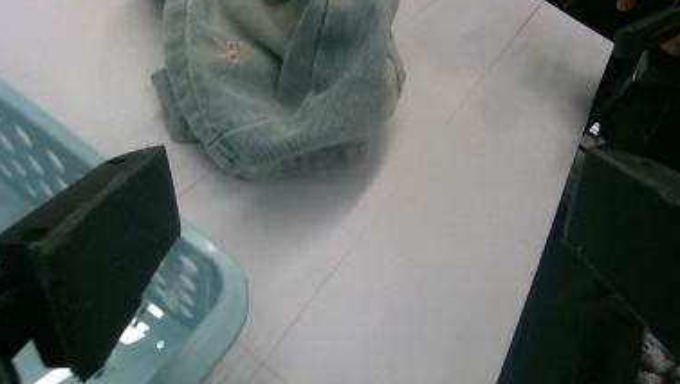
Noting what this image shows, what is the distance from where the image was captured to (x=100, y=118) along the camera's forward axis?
0.228m

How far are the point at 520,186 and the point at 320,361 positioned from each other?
209mm

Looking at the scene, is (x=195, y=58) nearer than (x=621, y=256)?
No

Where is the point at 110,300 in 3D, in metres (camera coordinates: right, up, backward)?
(-0.039, -0.018, -0.067)

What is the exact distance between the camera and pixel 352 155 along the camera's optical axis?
25.7 centimetres

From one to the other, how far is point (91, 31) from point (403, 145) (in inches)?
8.87

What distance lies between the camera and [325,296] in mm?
210

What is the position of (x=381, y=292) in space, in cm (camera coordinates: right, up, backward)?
(2.4, -5.7, -22.1)

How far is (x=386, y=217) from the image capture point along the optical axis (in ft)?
0.823

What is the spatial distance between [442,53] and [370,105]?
212mm

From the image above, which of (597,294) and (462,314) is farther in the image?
(597,294)

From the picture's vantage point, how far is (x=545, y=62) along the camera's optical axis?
424 millimetres

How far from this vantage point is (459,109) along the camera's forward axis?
1.100ft

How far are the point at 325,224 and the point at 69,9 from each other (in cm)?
22.6

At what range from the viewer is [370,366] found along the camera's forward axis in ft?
0.645

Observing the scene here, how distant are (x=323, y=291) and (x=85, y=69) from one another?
20.0 cm

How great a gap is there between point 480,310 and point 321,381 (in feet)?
0.349

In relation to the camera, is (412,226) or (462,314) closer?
(462,314)

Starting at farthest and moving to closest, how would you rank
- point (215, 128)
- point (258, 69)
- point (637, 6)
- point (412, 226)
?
point (637, 6), point (412, 226), point (258, 69), point (215, 128)

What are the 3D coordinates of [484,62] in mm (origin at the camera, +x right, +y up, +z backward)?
(144, 130, -388)

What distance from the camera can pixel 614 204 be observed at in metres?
0.076

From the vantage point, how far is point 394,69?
22.5 centimetres

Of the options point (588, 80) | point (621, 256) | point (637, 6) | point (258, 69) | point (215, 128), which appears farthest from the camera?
point (588, 80)
